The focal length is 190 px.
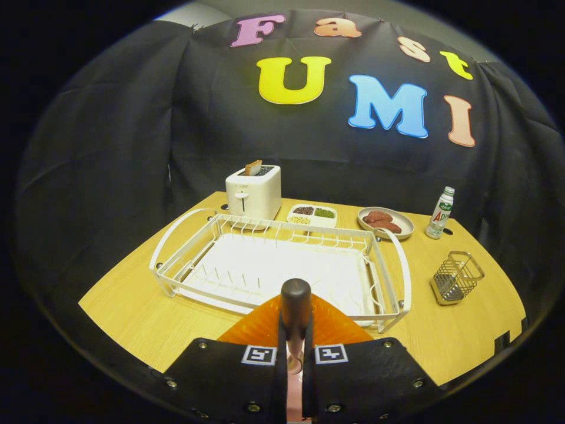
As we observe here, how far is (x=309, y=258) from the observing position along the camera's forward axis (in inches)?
17.13

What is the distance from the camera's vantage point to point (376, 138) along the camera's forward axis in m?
0.683

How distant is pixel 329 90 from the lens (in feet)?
2.103

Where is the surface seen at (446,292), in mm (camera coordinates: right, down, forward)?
(325, 183, 244)

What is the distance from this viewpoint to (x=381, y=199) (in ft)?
2.571

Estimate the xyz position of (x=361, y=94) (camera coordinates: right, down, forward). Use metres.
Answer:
(0.314, -0.576, 0.618)

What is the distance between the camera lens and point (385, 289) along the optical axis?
0.319 metres

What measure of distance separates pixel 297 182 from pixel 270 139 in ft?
0.817

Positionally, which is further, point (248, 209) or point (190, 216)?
point (190, 216)

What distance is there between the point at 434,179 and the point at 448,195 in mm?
305

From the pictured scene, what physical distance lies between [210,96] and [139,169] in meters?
0.508

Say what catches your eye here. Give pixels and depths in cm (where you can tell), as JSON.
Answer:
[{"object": "wooden table", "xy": [139, 318]}, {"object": "bottle", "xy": [441, 212], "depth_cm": 47.0}, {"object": "wire basket", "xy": [455, 277]}, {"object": "orange plate", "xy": [263, 326]}, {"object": "spoon", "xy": [296, 306]}, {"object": "white dish rack", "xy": [281, 265], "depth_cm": 41.0}]

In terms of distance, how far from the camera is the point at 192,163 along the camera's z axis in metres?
0.878

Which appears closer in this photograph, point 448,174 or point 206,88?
point 448,174

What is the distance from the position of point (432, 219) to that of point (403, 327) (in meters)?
0.465

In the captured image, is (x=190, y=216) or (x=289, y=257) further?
(x=190, y=216)

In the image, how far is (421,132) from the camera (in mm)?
610

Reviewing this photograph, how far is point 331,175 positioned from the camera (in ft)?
2.601
